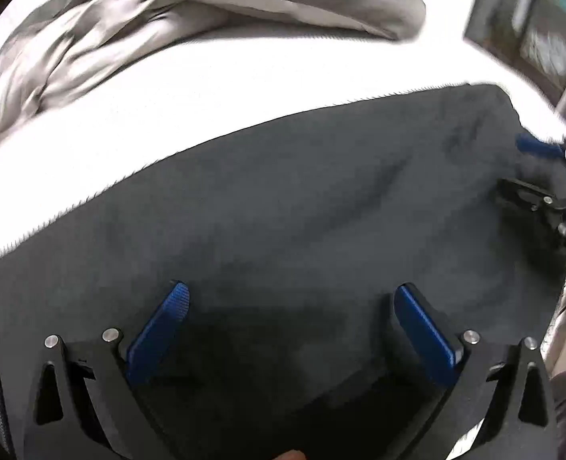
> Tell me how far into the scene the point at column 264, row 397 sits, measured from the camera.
approximately 10.4 cm
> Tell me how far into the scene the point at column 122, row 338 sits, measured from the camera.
approximately 6.8 cm
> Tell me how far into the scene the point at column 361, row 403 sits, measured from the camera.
approximately 9.9 cm
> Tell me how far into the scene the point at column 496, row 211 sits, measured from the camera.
approximately 14.0 cm
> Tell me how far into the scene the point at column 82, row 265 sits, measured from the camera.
approximately 14.3 cm
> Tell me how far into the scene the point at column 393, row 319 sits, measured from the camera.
approximately 11.9 cm
